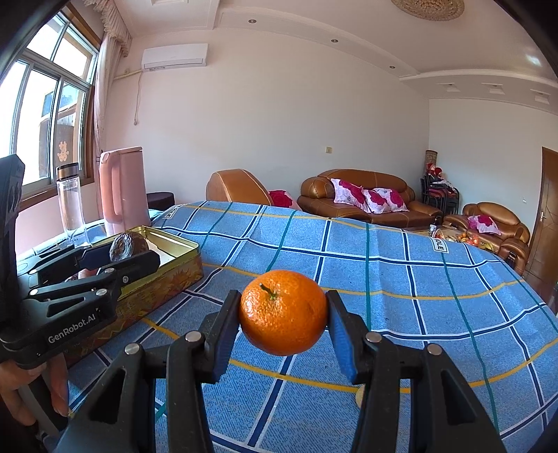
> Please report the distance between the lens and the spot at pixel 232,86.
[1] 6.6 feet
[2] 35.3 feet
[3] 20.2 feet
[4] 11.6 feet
1
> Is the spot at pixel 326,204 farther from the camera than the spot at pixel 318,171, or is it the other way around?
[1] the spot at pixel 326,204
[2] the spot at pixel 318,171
2
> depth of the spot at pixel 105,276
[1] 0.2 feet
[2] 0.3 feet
2
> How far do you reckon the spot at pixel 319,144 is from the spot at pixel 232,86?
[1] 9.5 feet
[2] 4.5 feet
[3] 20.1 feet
2
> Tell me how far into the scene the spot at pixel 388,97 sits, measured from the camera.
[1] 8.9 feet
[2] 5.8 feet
1
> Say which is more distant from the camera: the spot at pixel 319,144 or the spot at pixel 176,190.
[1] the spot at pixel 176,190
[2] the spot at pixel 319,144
2
